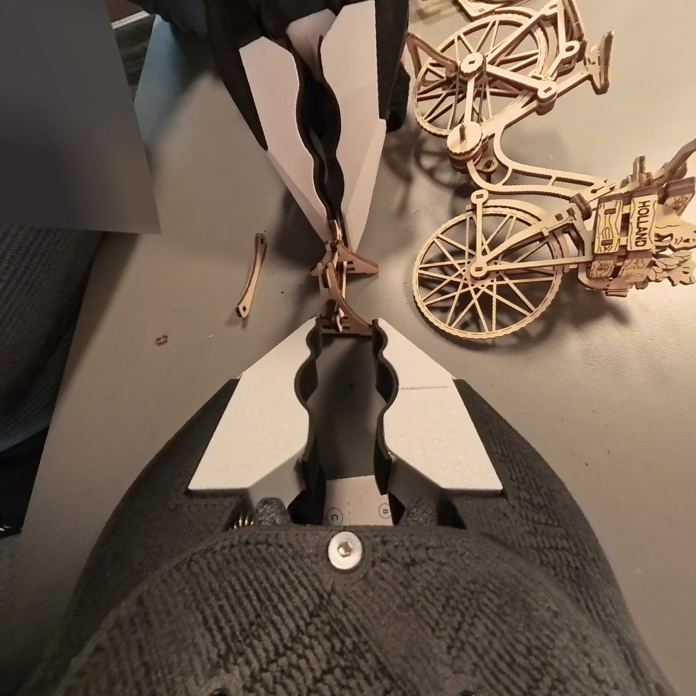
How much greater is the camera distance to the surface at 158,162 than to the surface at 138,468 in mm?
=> 83 millimetres
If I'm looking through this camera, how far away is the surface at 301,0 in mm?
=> 126 millimetres
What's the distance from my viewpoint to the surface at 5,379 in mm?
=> 180 millimetres
